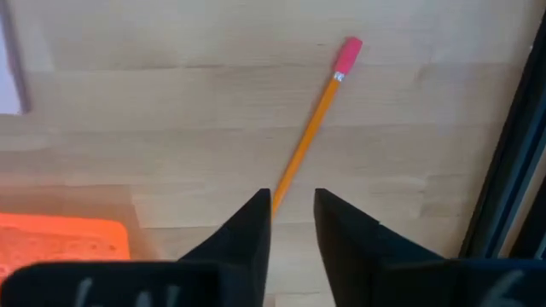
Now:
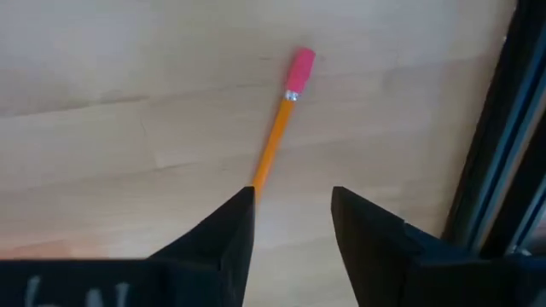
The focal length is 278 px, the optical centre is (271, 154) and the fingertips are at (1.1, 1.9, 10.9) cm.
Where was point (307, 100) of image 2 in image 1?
[351, 83]
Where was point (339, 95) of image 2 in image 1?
[378, 83]
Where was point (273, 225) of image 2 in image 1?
[304, 201]
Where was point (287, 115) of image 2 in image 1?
[332, 96]
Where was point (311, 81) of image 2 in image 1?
[356, 66]
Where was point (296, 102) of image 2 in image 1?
[341, 84]
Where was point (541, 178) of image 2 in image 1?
out of view
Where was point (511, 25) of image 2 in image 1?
[536, 36]
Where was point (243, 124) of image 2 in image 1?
[294, 99]
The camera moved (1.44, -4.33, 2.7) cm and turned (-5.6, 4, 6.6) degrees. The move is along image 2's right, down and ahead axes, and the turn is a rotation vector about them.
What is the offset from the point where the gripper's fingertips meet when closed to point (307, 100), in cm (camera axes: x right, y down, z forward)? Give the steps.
Same point in image 1: (351, 83)
Lens distortion: small
Without the rotation = (351, 83) rotated by (5.6, -4, -6.6) degrees = (322, 47)
Shift in y = 47 - 100 = -53 px
Pixels from centre = 47 - 154 = -107 px
Depth = (focal length * move down - pixels from centre * move ahead) / shift = (278 * (-4.33) - (-107) * 2.7) / (-53) = (-1203.74 - (-288.9)) / (-53) = -914.84 / (-53) = 17.3 cm
Right of the camera = (x - centre x) * depth / focal length = (307 - 271) * 17.3 / 278 = 2.2 cm
Down from the camera = (y - centre y) * depth / focal length = (100 - 154) * 17.3 / 278 = -3.4 cm
Offset = (right, down, depth) - fingertips = (2.2, -3.4, 17.3) - (1.1, 1.9, 10.9) = (1.1, -5.3, 6.4) cm
Would closing now pinch that exact spot? no
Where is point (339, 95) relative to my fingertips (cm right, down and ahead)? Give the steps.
Same point in image 1: (378, 83)
Lens distortion: small
Without the rotation = (378, 83) rotated by (5.6, -4, -6.6) degrees = (349, 44)
Shift in y = 44 - 95 = -51 px
Pixels from centre = 44 - 154 = -110 px
Depth = (focal length * move down - pixels from centre * move ahead) / shift = (278 * (-4.33) - (-110) * 2.7) / (-51) = (-1203.74 - (-297)) / (-51) = -906.74 / (-51) = 17.8 cm
Right of the camera = (x - centre x) * depth / focal length = (339 - 271) * 17.8 / 278 = 4.4 cm
Down from the camera = (y - centre y) * depth / focal length = (95 - 154) * 17.8 / 278 = -3.8 cm
Offset = (right, down, depth) - fingertips = (4.4, -3.8, 17.8) - (1.1, 1.9, 10.9) = (3.3, -5.7, 6.9) cm
Would closing now pinch that exact spot? no
